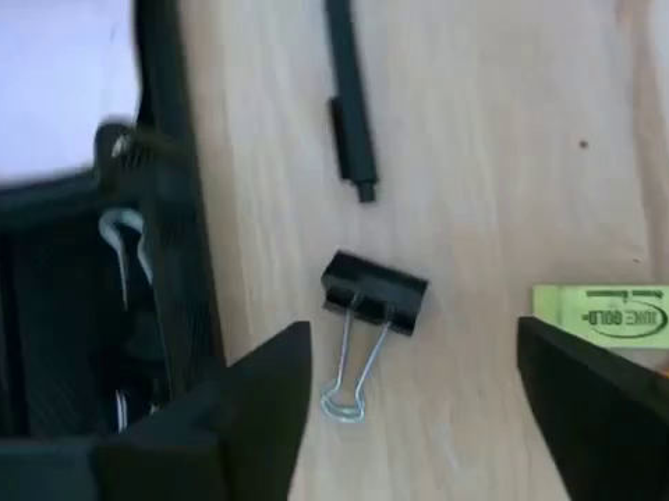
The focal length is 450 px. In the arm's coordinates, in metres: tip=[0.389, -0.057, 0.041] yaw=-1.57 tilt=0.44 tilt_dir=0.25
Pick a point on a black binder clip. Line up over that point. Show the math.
Black binder clip: at (372, 295)
Spot straight below the gripper: (414, 322)
Gap right in the image ≈ -0.013 m
Gap up in the image ≈ 0.008 m
Image right, in the arm's axes = (cos(yaw), sin(yaw)) = (cos(-1.57), sin(-1.57)) = (0.001, -1.000)
Image up, in the arm's axes = (-sin(yaw), cos(yaw)) = (1.000, 0.001)
Move = gap right × image right + gap up × image up = -0.013 × (0.001, -1.000) + 0.008 × (1.000, 0.001) = (0.008, 0.013) m
Target = tip + move = (0.389, -0.057) + (0.008, 0.013) = (0.397, -0.044) m
Distance to move = √(0.008² + 0.013²) = 0.015 m
Already lined up (within 0.02 m)? 0.015 < 0.02, so yes
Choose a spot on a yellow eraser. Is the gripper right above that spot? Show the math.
Yellow eraser: at (619, 316)
Spot straight below the gripper: (414, 322)
Gap right in the image ≈ 0.063 m
Gap up in the image ≈ 0.002 m
Image right, in the arm's axes = (cos(yaw), sin(yaw)) = (cos(-1.57), sin(-1.57)) = (0.001, -1.000)
Image up, in the arm's axes = (-sin(yaw), cos(yaw)) = (1.000, 0.001)
Move = gap right × image right + gap up × image up = 0.063 × (0.001, -1.000) + 0.002 × (1.000, 0.001) = (0.002, -0.063) m
Target = tip + move = (0.389, -0.057) + (0.002, -0.063) = (0.391, -0.120) m
Distance to move = √(0.002² + (-0.063)²) = 0.063 m
Lined up (within 0.02 m)? 0.063 ≥ 0.02, so no
